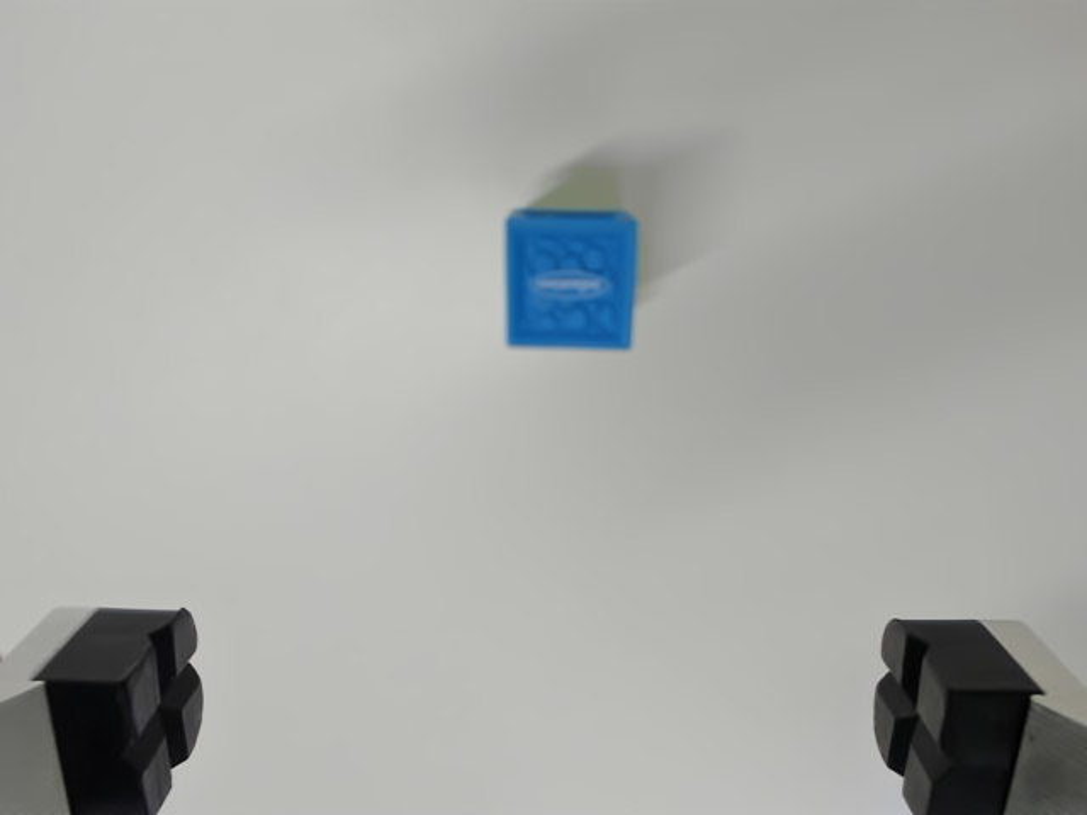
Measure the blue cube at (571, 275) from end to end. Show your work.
True span: about 5.5 cm
Opposite edges: (569, 345), (573, 211)
Span in the image = sqrt((573 - 569)^2 + (345 - 211)^2) = 134 px
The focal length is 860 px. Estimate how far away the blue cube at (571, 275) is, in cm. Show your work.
Depth = focal length * true span / span in the image = 860 * 5.5 / 134 = 35.3 cm
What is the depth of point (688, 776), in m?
0.553
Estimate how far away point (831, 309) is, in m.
0.460
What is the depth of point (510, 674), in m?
0.532
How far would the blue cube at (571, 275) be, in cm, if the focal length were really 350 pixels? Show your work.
Depth = focal length * true span / span in the image = 350 * 5.5 / 134 = 14.4 cm
